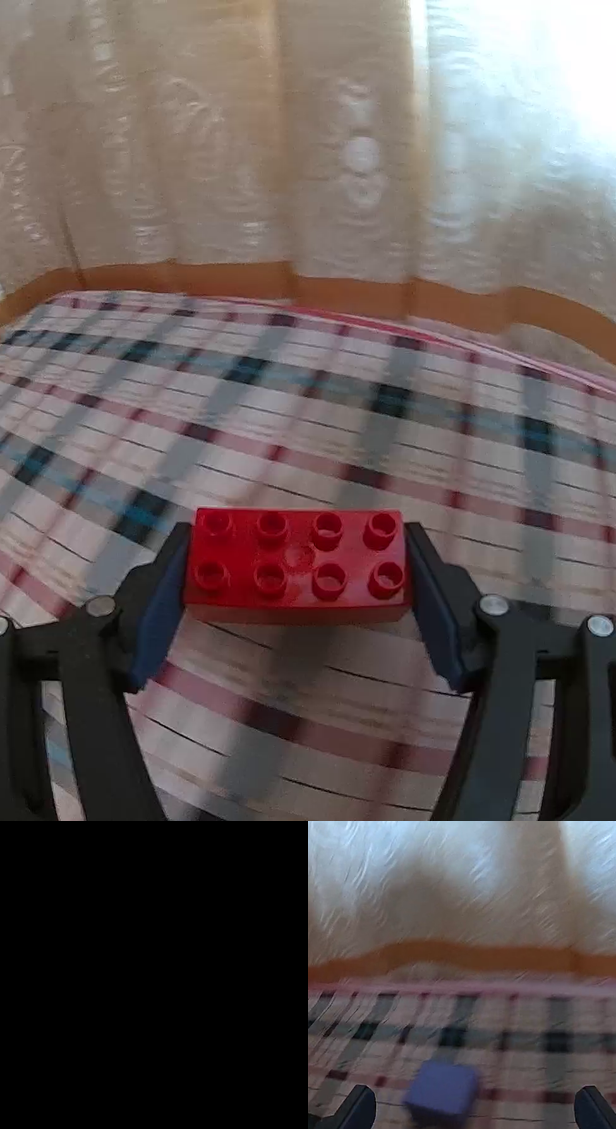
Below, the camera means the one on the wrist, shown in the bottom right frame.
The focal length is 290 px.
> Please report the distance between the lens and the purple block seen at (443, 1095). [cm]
16.3cm.
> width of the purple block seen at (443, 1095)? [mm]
About 42mm.
